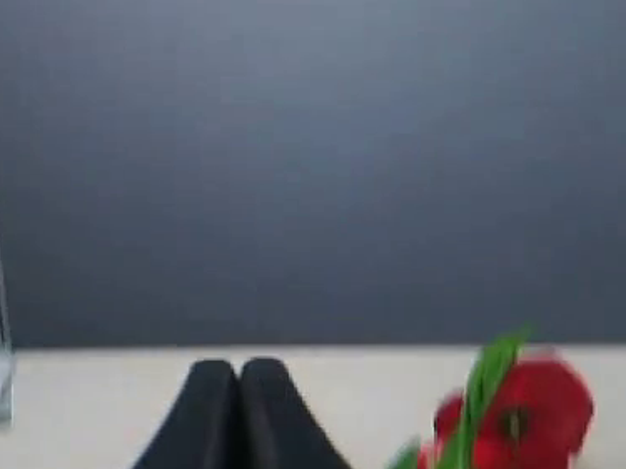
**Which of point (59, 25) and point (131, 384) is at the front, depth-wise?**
Point (131, 384).

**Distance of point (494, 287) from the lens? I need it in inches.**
Around 36.4 in.

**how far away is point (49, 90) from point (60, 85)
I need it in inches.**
Around 0.6 in.

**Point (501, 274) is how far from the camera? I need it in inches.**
Around 36.2 in.

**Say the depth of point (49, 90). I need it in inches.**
Around 33.3 in.

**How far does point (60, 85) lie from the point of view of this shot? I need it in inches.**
Around 33.2 in.

